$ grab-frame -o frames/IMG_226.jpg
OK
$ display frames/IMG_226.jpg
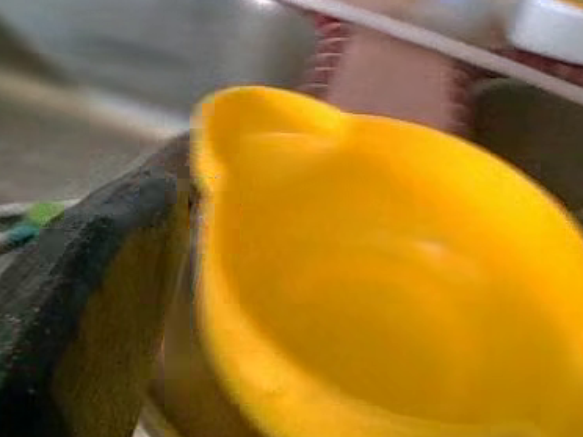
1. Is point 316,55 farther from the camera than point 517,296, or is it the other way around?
Point 316,55.
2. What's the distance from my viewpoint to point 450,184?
0.190 m.
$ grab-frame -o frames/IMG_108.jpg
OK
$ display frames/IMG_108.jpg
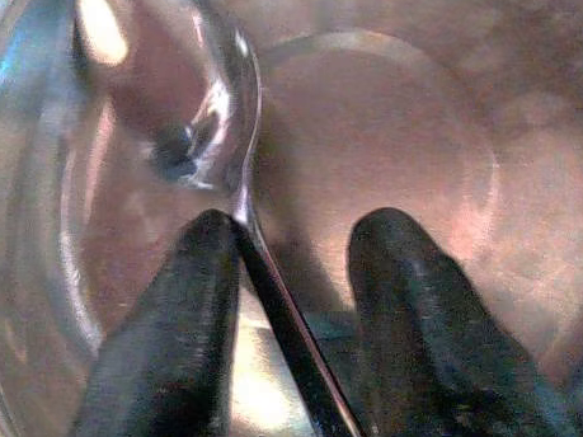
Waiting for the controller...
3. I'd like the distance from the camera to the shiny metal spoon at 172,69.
0.110 m.
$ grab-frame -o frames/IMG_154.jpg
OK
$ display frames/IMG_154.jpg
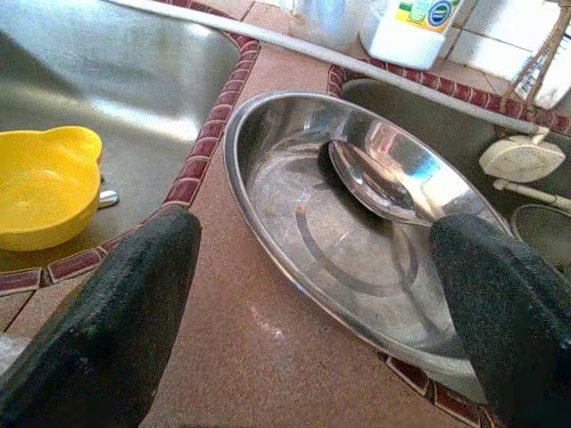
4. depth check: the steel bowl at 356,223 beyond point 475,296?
Yes.
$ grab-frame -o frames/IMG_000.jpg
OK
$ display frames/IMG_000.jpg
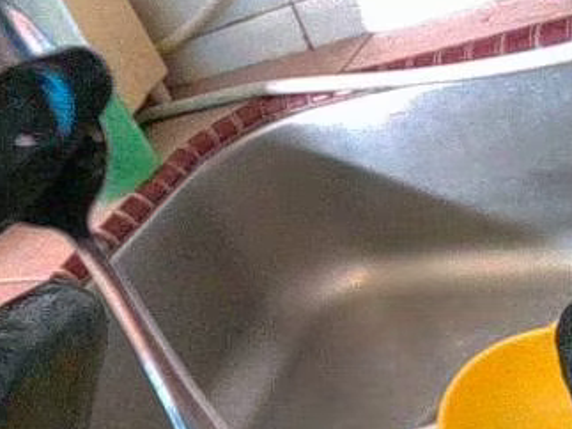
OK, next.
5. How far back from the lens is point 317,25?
0.534 m.
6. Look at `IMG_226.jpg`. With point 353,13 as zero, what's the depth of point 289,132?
-0.182 m.
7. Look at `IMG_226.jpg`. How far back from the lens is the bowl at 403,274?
0.188 m.
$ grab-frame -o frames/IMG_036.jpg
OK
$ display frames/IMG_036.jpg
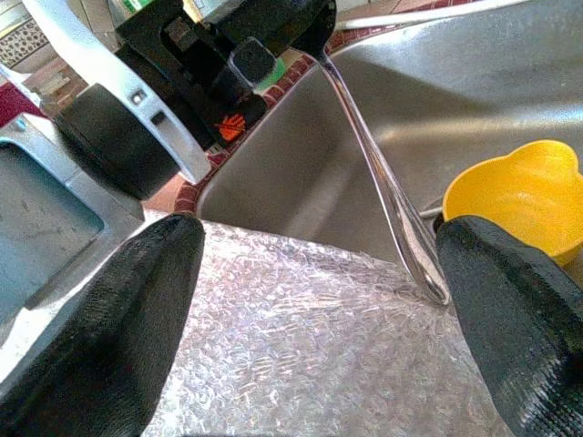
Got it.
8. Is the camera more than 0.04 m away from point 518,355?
Yes.
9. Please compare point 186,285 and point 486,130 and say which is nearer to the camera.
Point 186,285.
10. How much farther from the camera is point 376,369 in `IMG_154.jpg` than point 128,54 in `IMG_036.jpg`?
0.021 m.
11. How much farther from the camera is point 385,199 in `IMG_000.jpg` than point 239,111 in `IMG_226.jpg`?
0.298 m.
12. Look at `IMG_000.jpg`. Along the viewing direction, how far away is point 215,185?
0.488 m.
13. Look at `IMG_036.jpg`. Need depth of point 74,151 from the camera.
0.115 m.
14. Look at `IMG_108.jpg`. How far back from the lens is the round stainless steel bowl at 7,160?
0.118 m.
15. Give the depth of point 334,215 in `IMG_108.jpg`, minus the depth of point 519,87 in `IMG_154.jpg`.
-0.262 m.
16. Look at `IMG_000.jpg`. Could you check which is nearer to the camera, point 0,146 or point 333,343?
Point 0,146.
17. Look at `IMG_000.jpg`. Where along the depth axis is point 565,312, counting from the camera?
0.097 m.
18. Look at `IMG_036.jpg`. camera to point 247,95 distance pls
0.136 m.
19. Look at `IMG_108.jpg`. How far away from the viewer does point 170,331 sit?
0.064 m.
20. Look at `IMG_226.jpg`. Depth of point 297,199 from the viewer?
0.186 m.
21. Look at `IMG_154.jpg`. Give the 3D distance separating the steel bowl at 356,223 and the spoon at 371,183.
0.027 m.
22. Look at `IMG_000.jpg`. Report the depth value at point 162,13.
0.595 m.
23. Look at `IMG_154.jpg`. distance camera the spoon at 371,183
0.206 m.
